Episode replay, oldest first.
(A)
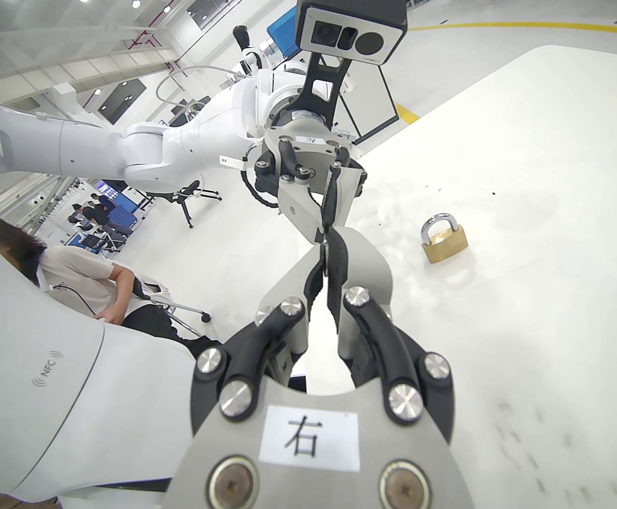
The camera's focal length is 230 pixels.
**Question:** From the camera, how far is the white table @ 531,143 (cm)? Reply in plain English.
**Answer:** 27.8cm.

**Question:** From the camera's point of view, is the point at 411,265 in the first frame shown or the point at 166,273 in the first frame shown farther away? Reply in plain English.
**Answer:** The farther one is the point at 166,273 in the first frame shown.

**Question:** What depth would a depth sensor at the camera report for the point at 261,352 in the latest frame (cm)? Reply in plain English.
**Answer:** About 7.2cm.

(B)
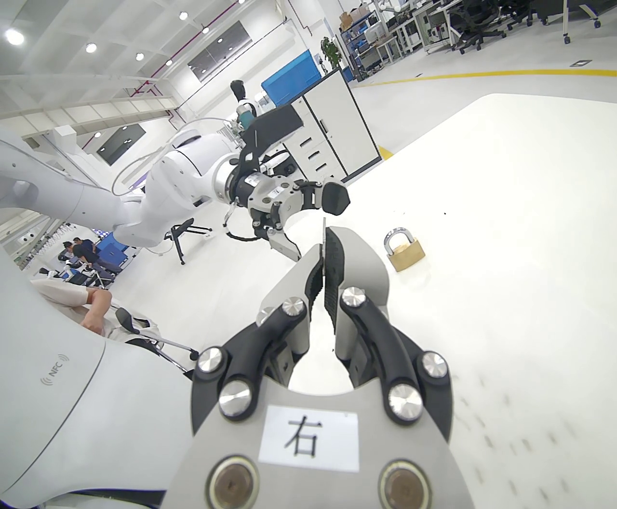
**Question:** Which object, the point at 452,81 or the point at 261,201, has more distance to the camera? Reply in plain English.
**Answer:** Looks like the point at 452,81.

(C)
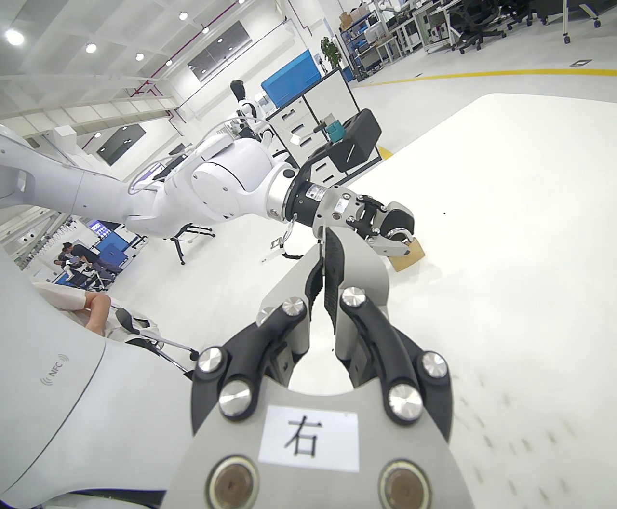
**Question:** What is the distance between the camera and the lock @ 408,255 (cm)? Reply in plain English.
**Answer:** 29.8cm.

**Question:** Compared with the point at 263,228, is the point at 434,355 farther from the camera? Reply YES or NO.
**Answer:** NO

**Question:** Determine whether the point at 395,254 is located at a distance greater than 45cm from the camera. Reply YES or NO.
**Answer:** NO

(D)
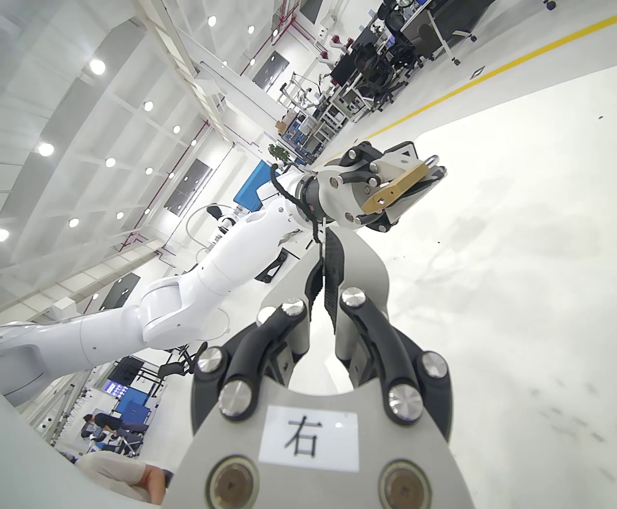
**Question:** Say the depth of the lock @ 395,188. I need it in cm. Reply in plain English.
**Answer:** About 15.6cm from the camera.

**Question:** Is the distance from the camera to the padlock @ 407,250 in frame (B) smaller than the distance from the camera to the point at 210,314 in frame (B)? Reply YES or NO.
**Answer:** YES

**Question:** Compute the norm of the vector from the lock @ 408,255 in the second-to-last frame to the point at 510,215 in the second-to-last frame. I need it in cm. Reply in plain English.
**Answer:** 12.6cm or so.

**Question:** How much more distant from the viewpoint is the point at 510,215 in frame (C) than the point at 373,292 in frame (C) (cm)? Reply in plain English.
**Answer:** 16.8cm behind.

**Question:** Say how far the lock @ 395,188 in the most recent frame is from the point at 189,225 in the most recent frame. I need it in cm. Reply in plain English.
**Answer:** They're about 644.5cm apart.

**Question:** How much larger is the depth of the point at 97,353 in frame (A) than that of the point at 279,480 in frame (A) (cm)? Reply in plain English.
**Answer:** Approximately 22.5cm.

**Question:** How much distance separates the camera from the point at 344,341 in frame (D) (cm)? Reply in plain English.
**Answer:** Estimated at 9.1cm.

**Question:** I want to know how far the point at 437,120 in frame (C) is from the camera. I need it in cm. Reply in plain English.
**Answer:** Close to 211.7cm.

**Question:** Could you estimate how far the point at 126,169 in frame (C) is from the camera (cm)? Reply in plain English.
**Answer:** Estimated at 501.2cm.

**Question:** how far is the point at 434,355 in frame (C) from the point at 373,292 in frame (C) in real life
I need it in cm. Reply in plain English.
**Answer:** Somewhere around 3.5cm.

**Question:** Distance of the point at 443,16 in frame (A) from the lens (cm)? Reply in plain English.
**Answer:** The camera is 310.1cm from the point at 443,16 in frame (A).

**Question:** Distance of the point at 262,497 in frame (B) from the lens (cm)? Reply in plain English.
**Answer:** I'd say 4.1cm.

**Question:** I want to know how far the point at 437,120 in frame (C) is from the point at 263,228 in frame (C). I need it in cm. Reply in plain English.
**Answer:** Estimated: 206.6cm.

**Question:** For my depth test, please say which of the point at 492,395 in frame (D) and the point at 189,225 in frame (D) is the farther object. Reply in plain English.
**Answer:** the point at 189,225 in frame (D)

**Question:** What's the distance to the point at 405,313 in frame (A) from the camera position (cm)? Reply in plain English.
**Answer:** I'd say 24.3cm.

